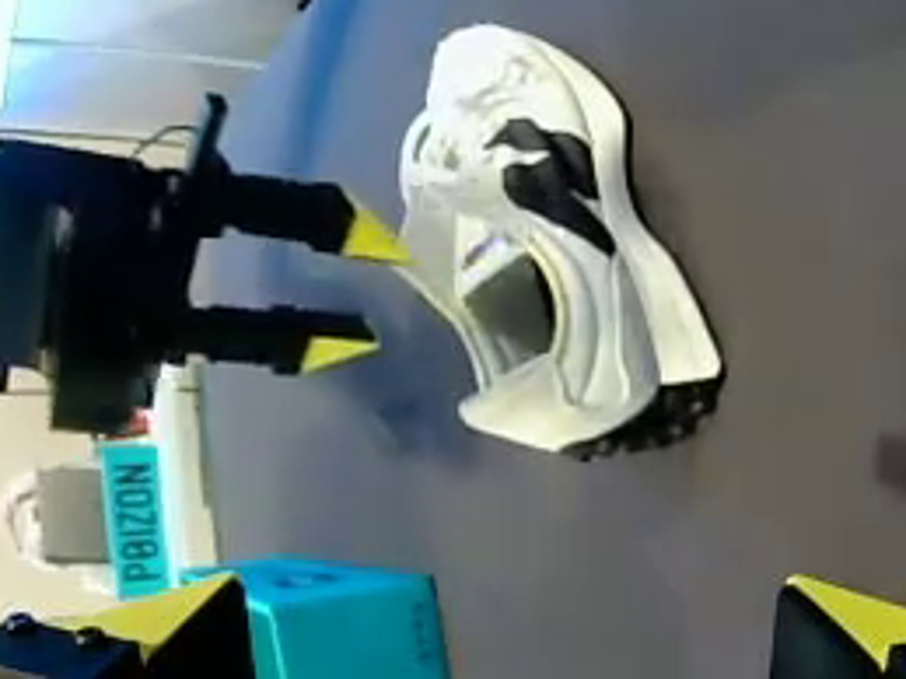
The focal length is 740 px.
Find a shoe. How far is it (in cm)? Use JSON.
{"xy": [571, 309], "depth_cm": 33.2}
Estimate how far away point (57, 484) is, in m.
1.62
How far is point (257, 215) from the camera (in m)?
0.27
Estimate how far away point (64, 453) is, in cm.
205.8
